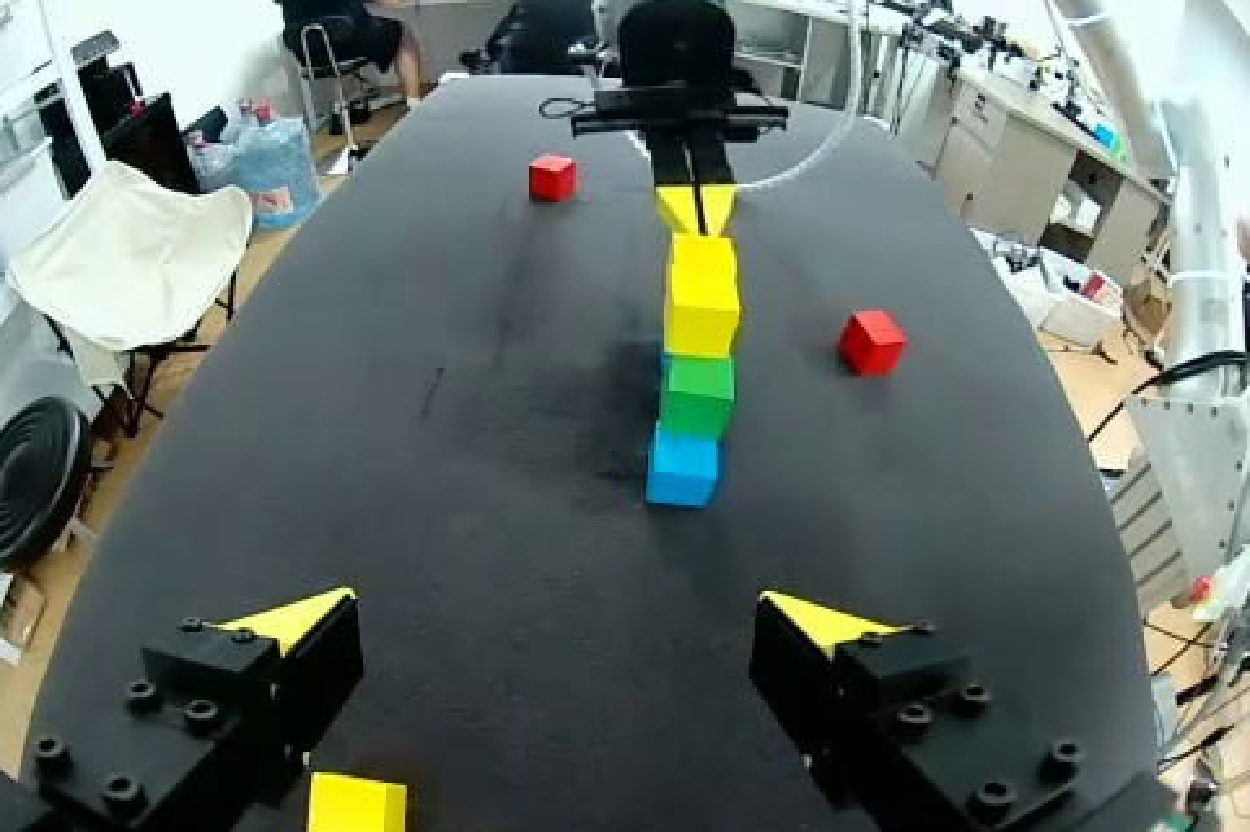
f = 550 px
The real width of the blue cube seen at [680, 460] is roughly 0.032 m.
